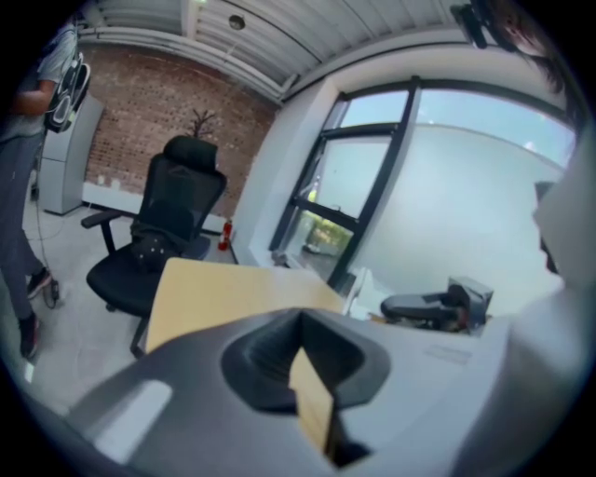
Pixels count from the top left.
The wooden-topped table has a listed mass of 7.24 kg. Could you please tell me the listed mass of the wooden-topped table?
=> The listed mass of the table is 7.24 kg.
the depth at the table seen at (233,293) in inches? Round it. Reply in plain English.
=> The table seen at (233,293) sits about 14 inches away.
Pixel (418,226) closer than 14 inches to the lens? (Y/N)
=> N
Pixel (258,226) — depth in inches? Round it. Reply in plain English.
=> Pixel (258,226) sits about 58 inches away.
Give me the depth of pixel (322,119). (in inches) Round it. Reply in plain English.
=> Around 52 inches.
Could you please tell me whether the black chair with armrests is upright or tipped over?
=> The black chair is upright.
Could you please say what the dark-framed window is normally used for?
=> Letting in light and air
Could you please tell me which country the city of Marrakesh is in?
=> Morocco
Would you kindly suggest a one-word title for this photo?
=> Workspace
